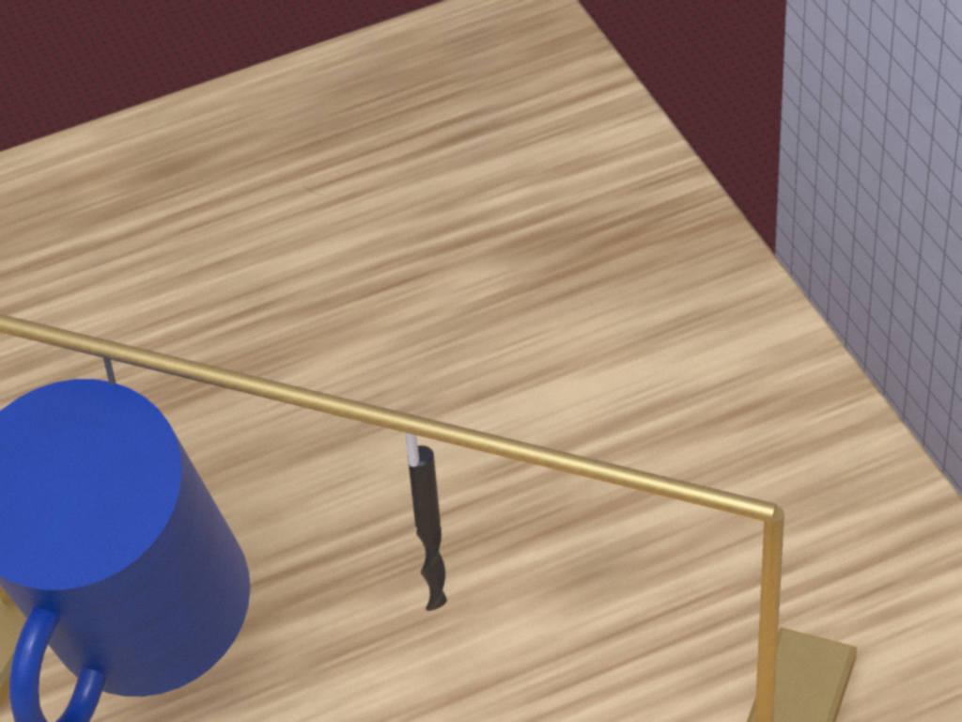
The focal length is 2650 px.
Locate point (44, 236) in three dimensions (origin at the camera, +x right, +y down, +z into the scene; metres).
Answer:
(-0.195, -0.056, 1.182)

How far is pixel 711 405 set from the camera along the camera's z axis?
3.594 feet

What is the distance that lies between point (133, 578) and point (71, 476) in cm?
4.1

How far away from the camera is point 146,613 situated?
90.0 cm

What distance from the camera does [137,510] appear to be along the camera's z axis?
87.7 centimetres

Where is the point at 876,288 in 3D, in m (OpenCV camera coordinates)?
(0.212, -0.039, 1.423)

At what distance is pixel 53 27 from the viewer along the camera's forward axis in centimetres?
273.1

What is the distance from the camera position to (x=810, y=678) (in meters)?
0.987

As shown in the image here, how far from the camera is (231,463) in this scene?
3.568ft

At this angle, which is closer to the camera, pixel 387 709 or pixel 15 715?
pixel 15 715

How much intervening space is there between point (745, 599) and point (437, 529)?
0.174 m

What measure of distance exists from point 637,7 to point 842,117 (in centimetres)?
134.0

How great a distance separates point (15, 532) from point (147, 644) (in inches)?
2.71

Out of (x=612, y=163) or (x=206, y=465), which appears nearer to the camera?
(x=206, y=465)

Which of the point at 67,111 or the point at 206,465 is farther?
the point at 67,111

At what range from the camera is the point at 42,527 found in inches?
34.63

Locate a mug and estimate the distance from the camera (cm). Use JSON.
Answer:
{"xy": [111, 548], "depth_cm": 87.2}

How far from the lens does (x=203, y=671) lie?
3.140 ft
